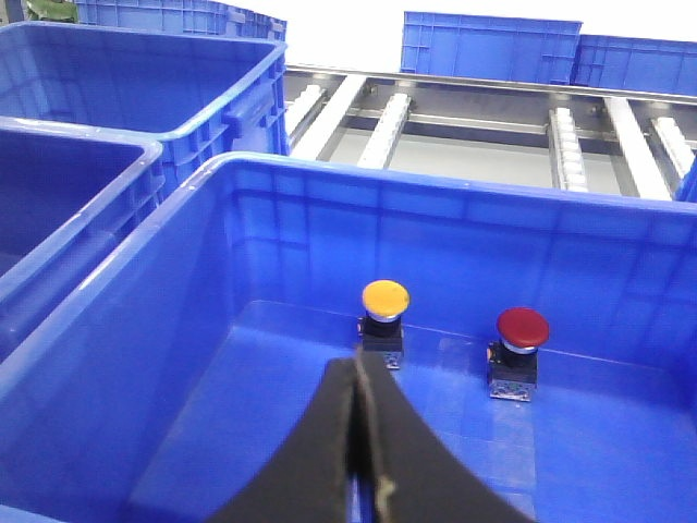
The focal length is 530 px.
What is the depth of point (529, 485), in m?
0.373
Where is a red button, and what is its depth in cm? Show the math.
Location: (524, 327)
Edges: (498, 327), (548, 327)
Size in the image = 548 - 498 = 50 px
Real size ~ 3.6 cm
Depth = focal length * real size / size in the image = 530 * 3.6 / 50 = 38.2 cm
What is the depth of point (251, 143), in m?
0.620
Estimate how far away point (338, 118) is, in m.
0.850
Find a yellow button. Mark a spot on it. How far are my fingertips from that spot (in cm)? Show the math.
Where the fingertips would meet: at (355, 395), depth ~ 11.7 cm
Yellow button: at (386, 299), depth ~ 41.4 cm
Forward = object depth - fingertip depth = 41.4 - 11.7 = 29.7 cm
Right of the fingertips ~ 2.5 cm
Down from the fingertips ~ 0.6 cm
Distance = sqrt(forward**2 + right**2 + down**2) = sqrt(29.7**2 + 2.5**2 + 0.6**2) = 29.8 cm
